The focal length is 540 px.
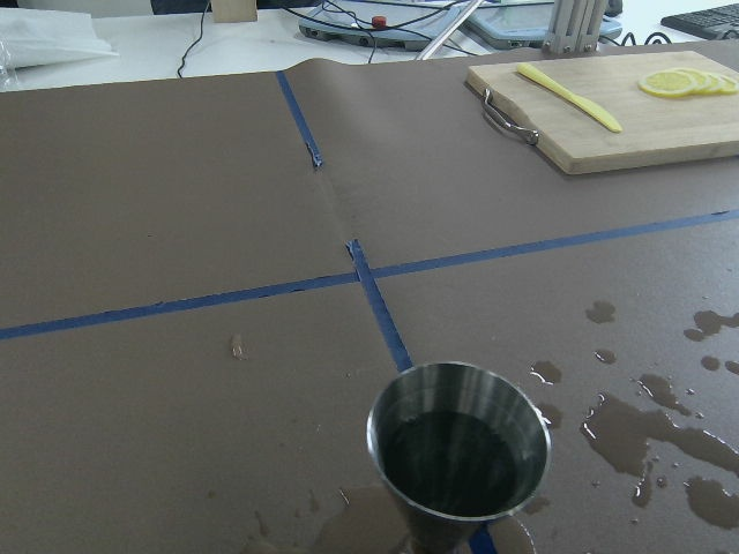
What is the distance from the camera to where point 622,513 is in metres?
0.24

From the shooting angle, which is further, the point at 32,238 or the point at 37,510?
the point at 32,238

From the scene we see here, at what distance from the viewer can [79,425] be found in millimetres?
271

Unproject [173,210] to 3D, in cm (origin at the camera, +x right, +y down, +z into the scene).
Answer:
(-15.4, -5.4, 42.0)

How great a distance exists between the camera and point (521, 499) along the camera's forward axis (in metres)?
0.14

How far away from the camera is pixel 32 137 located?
507 mm

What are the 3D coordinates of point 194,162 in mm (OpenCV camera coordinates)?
(-157, -105, 480)

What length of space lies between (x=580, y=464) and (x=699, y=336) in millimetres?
133

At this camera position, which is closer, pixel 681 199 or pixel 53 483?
pixel 53 483

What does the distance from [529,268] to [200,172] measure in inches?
11.30

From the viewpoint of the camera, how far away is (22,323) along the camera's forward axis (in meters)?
0.32

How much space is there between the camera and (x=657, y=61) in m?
0.67

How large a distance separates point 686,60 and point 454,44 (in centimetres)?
48.0

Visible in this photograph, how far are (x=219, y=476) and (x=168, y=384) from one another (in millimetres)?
66

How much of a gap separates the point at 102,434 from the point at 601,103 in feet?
1.78

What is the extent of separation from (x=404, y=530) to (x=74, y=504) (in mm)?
148

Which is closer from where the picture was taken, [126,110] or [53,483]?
[53,483]

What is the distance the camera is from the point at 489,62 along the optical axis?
691 mm

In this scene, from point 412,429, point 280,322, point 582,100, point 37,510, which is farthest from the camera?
point 582,100

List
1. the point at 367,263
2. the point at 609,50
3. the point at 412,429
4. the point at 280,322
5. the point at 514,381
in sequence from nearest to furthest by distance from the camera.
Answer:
the point at 412,429 → the point at 514,381 → the point at 280,322 → the point at 367,263 → the point at 609,50

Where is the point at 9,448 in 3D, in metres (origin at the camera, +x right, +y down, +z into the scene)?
(-0.176, 0.082, 0.261)

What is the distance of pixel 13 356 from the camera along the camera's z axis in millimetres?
305

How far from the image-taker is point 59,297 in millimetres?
343
